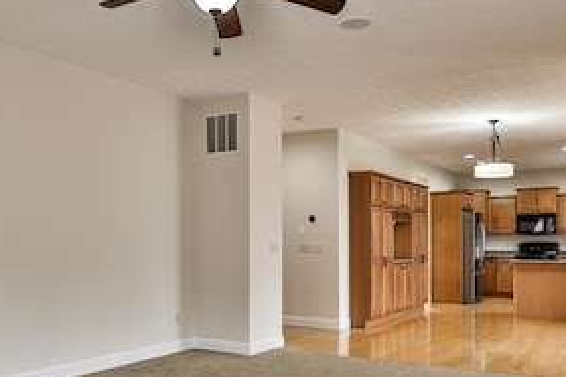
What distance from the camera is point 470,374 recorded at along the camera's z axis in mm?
5345

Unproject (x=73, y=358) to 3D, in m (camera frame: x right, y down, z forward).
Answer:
(-1.84, 1.49, 5.14)

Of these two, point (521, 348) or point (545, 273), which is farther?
point (545, 273)

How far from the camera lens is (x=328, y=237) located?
8.30 metres

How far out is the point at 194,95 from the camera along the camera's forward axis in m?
6.55

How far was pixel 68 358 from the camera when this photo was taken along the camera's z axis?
508 centimetres

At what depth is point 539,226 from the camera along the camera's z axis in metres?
12.9

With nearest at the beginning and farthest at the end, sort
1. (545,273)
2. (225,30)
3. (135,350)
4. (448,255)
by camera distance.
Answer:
1. (225,30)
2. (135,350)
3. (545,273)
4. (448,255)

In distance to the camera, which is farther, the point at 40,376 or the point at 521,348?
the point at 521,348

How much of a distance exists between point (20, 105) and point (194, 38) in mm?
1504

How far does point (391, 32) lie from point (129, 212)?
9.47 feet

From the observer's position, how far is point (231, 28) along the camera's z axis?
12.0ft

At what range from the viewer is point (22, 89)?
4921 mm

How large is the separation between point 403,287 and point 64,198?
5783mm

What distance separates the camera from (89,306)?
533 cm

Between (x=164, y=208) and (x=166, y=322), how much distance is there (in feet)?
3.90

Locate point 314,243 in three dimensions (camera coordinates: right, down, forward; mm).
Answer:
(415, 781, 8407)

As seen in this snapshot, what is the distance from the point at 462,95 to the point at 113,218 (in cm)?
381

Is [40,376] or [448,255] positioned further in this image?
[448,255]

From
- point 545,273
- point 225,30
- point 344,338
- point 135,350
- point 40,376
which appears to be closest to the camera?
point 225,30

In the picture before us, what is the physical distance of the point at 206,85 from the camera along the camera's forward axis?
243 inches

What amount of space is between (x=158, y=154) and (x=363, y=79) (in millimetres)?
2161

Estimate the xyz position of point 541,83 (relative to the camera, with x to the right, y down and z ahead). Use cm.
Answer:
(249, -98, 630)
